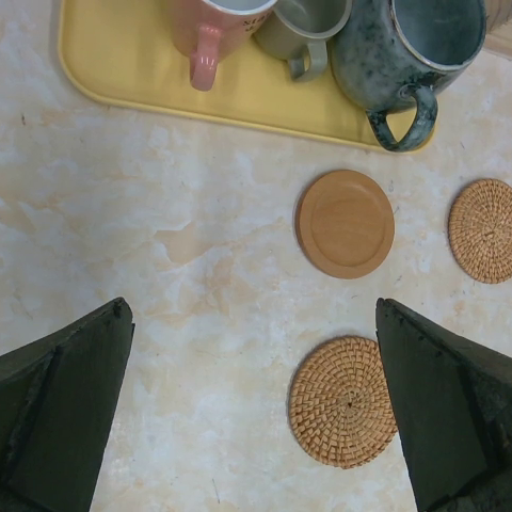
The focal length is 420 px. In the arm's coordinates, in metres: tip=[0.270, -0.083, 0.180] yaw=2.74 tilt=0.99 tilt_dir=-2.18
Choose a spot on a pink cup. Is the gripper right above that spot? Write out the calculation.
Pink cup: pixel (209, 27)
Spot straight below the gripper: (190, 301)
Error right in the image ≈ -0.002 m
Error up in the image ≈ 0.160 m
Image right, in the arm's axes = (cos(yaw), sin(yaw)) = (cos(2.74), sin(2.74)) = (-0.920, 0.391)
Image up, in the arm's axes = (-sin(yaw), cos(yaw)) = (-0.391, -0.920)
Move = error right · image right + error up · image up = -0.002 · (-0.920, 0.391) + 0.160 · (-0.391, -0.920) = (-0.061, -0.148) m
New position = tip + move = (0.270, -0.083) + (-0.061, -0.148) = (0.209, -0.231) m
Length of the move = √((-0.061)² + (-0.148)²) = 0.160 m
Lined up (within 0.02 m)? 0.160 ≥ 0.02, so no
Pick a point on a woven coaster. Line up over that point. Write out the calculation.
Woven coaster: pixel (342, 421)
Spot straight below the gripper: (190, 301)
Error right in the image ≈ 0.127 m
Error up in the image ≈ -0.099 m
Image right, in the arm's axes = (cos(yaw), sin(yaw)) = (cos(2.74), sin(2.74)) = (-0.920, 0.391)
Image up, in the arm's axes = (-sin(yaw), cos(yaw)) = (-0.391, -0.920)
Move = error right · image right + error up · image up = 0.127 · (-0.920, 0.391) + (-0.099) · (-0.391, -0.920) = (-0.078, 0.141) m
New position = tip + move = (0.270, -0.083) + (-0.078, 0.141) = (0.192, 0.058) m
Length of the move = √((-0.078)² + 0.141²) = 0.161 m
Lined up already (within 0.02 m)? 0.161 ≥ 0.02, so no
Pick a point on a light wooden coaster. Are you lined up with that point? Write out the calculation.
Light wooden coaster: pixel (345, 216)
Spot straight below the gripper: (190, 301)
Error right in the image ≈ 0.126 m
Error up in the image ≈ 0.069 m
Image right, in the arm's axes = (cos(yaw), sin(yaw)) = (cos(2.74), sin(2.74)) = (-0.920, 0.391)
Image up, in the arm's axes = (-sin(yaw), cos(yaw)) = (-0.391, -0.920)
Move = error right · image right + error up · image up = 0.126 · (-0.920, 0.391) + 0.069 · (-0.391, -0.920) = (-0.143, -0.014) m
New position = tip + move = (0.270, -0.083) + (-0.143, -0.014) = (0.127, -0.097) m
Length of the move = √((-0.143)² + (-0.014)²) = 0.144 m
Lined up (within 0.02 m)? 0.144 ≥ 0.02, so no
